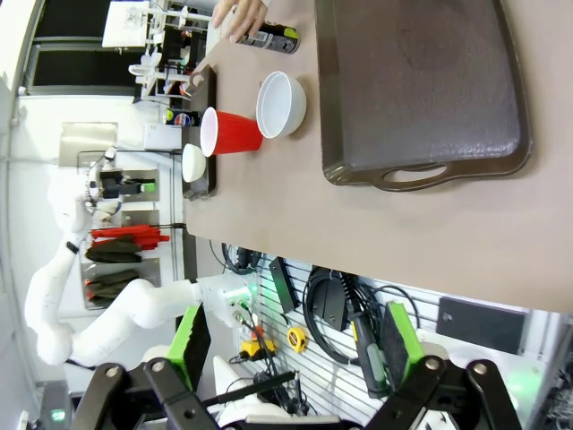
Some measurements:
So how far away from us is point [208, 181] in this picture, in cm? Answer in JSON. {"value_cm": 87.9}
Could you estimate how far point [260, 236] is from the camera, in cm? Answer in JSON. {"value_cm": 68.4}
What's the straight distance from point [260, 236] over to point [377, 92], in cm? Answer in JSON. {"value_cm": 39.8}
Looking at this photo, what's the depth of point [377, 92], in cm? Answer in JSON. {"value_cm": 38.7}
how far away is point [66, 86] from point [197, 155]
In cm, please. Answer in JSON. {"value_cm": 475.7}
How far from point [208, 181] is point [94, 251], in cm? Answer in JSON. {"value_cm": 370.7}
